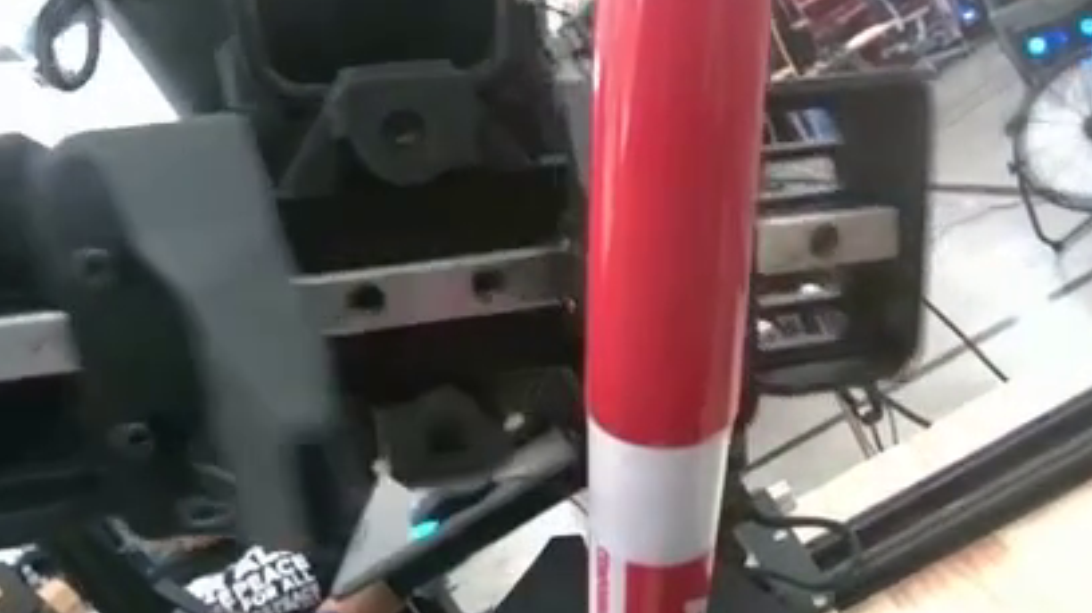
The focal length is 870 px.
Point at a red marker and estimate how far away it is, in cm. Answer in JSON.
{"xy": [675, 172], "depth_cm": 5.1}
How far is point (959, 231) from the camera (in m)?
3.545
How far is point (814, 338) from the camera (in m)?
0.171
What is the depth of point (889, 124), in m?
0.152
